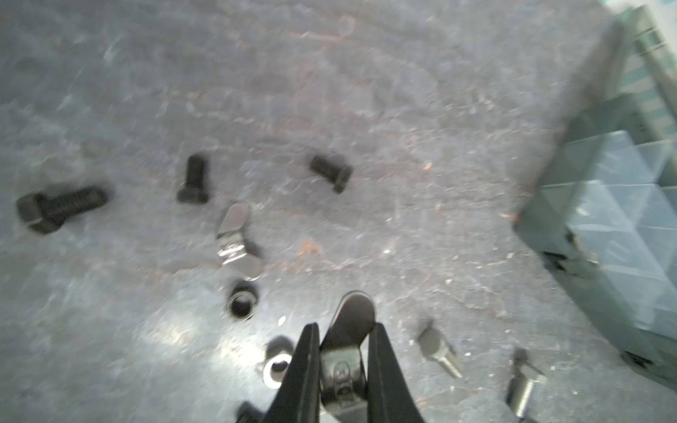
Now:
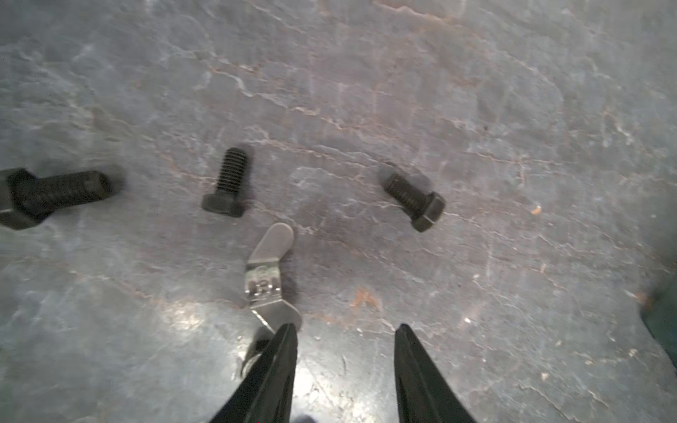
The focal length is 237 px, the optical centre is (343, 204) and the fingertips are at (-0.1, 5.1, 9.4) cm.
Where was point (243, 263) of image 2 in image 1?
[215, 235]
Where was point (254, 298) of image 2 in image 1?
[225, 255]
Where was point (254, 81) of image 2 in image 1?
[201, 104]
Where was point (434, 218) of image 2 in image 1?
[344, 182]
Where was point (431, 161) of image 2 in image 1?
[343, 143]
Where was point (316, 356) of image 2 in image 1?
[279, 293]
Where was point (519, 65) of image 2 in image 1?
[401, 63]
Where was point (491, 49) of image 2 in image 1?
[378, 55]
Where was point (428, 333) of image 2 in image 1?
[359, 265]
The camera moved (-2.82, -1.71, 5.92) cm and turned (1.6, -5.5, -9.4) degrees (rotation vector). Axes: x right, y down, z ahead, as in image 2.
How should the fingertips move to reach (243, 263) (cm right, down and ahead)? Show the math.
In image 1: (215, 235)
Lens distortion: small
With the camera's turn undone = (215, 235) rotated by (-1.6, 5.5, 9.4) degrees = (239, 222)
Disparity in y = 222 - 263 = -41 px
Pixels from centre = 222 - 204 = 18 px
Depth = (focal length × move down - pixels from centre × move ahead) / disparity = (237 × (-1.71) - 18 × 5.92) / (-41) = (-405.27 - 106.56) / (-41) = -511.83 / (-41) = 12.5 cm
Right of the camera ≈ -5.2 cm
Down from the camera ≈ 2.9 cm
Offset = (right, down, depth) - fingertips = (-5.2, 2.9, 12.5) - (-0.1, 5.1, 9.4) = (-5.1, -2.2, 3.1) cm
Between the fingers? no
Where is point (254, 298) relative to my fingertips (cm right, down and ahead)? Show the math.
In image 1: (225, 255)
Lens distortion: small
With the camera's turn undone = (225, 255) rotated by (-1.6, 5.5, 9.4) degrees = (245, 242)
Disparity in y = 242 - 298 = -56 px
Pixels from centre = 242 - 204 = 38 px
Depth = (focal length × move down - pixels from centre × move ahead) / disparity = (237 × (-1.71) - 38 × 5.92) / (-56) = (-405.27 - 224.96) / (-56) = -630.23 / (-56) = 11.3 cm
Right of the camera ≈ -4.2 cm
Down from the camera ≈ 4.2 cm
Offset = (right, down, depth) - fingertips = (-4.2, 4.2, 11.3) - (-0.1, 5.1, 9.4) = (-4.1, -0.9, 1.9) cm
Between the fingers? no
